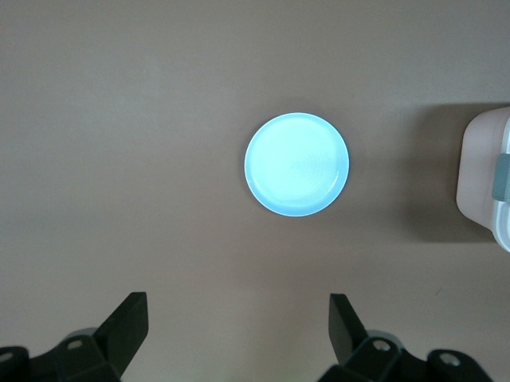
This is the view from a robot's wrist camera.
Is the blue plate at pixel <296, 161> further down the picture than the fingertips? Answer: Nope.
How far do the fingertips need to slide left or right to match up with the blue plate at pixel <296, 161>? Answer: About 8.1 centimeters to the right, I think.
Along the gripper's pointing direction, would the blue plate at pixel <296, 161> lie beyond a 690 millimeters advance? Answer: nope
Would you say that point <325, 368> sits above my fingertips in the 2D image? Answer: Nope.
